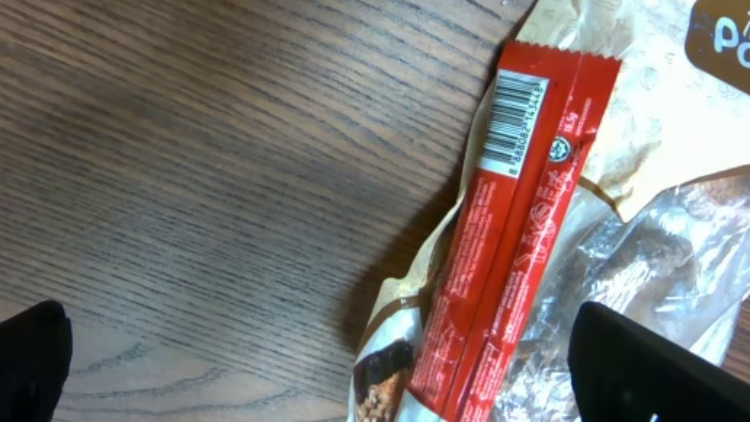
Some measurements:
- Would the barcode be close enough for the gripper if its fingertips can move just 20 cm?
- yes
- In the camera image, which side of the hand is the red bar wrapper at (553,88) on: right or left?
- right
